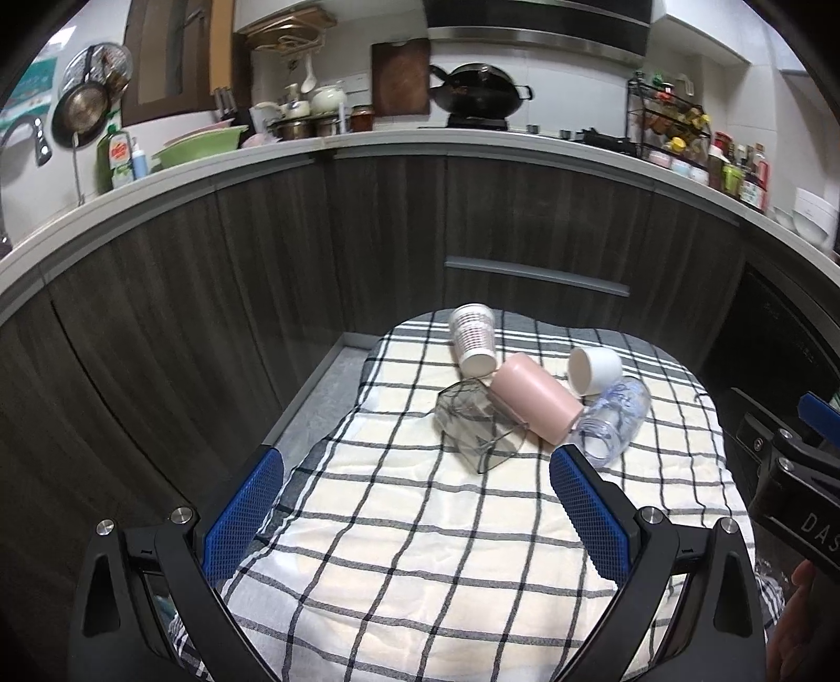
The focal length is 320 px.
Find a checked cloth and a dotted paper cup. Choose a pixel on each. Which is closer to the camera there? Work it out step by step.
Checked cloth: pixel (392, 562), depth ≈ 25.5 cm
Dotted paper cup: pixel (471, 323), depth ≈ 46.1 cm
Comparison: 25.5 < 46.1
Answer: checked cloth
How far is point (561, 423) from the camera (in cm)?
33.0
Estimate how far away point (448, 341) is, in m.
0.531
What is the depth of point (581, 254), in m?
0.827
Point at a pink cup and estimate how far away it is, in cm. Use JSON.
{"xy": [541, 401], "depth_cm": 34.8}
